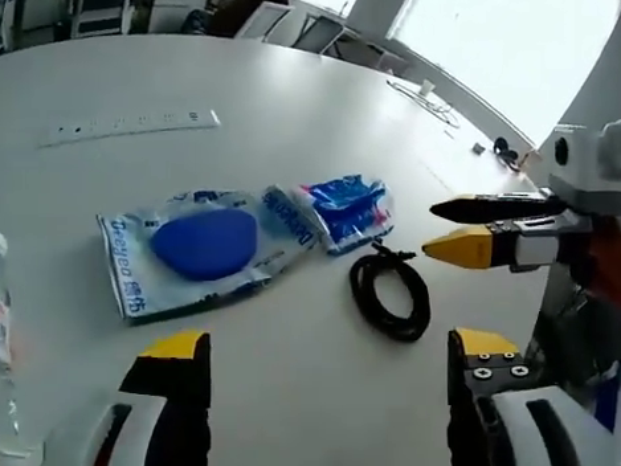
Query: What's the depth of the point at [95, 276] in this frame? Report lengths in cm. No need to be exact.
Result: 20 cm
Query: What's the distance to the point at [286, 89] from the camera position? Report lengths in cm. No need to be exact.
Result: 61 cm
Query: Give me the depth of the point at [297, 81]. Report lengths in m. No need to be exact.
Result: 0.68 m
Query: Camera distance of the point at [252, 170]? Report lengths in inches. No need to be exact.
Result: 15 in
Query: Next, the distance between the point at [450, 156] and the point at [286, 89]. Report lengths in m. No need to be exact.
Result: 0.53 m
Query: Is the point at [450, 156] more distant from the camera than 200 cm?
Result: nope
